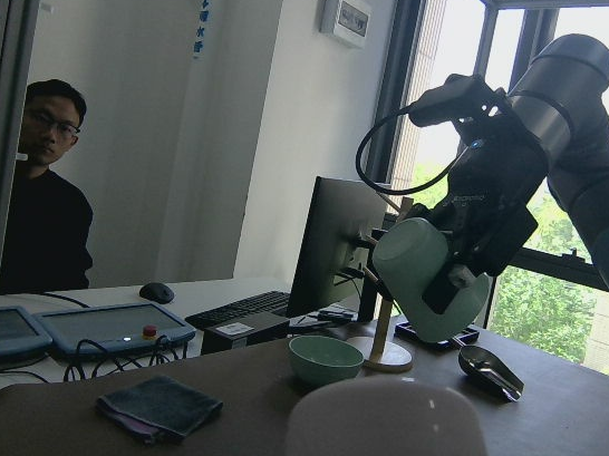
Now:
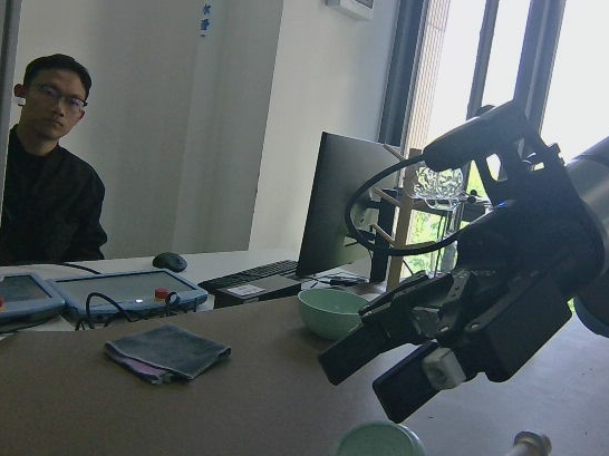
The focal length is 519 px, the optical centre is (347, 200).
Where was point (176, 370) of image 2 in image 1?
[169, 429]
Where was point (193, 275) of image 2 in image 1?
[180, 309]
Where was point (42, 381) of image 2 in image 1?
[36, 442]
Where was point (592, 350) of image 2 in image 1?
[575, 399]
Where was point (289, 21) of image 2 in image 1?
[282, 48]
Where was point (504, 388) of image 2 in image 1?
[491, 445]
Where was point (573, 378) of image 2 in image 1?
[557, 432]
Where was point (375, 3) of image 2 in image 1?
[367, 32]
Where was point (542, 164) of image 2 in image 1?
moved
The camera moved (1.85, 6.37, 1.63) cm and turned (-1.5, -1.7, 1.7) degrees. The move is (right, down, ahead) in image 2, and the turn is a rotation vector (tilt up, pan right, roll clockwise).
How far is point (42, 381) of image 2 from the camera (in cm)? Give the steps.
Same point in image 1: (36, 442)
Lens distortion: small
Without the rotation = (36, 442) rotated by (1.5, 1.7, -1.7) degrees = (67, 430)
Disparity in y = 430 - 381 = 49 px
Pixels from centre = 430 - 200 = 230 px
Depth = (focal length · move down - pixels from centre · move ahead) / disparity = (519 · 6.37 - 230 · 1.63) / 49 = (3306.03 - 374.9) / 49 = 2931.13 / 49 = 59.8 cm
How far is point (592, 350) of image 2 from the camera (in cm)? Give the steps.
Same point in image 1: (575, 399)
Lens distortion: small
Without the rotation = (575, 399) rotated by (1.5, 1.7, -1.7) degrees = (597, 379)
Disparity in y = 379 - 350 = 29 px
Pixels from centre = 379 - 200 = 179 px
Depth = (focal length · move down - pixels from centre · move ahead) / disparity = (519 · 6.37 - 179 · 1.63) / 29 = (3306.03 - 291.77) / 29 = 3014.26 / 29 = 103.9 cm
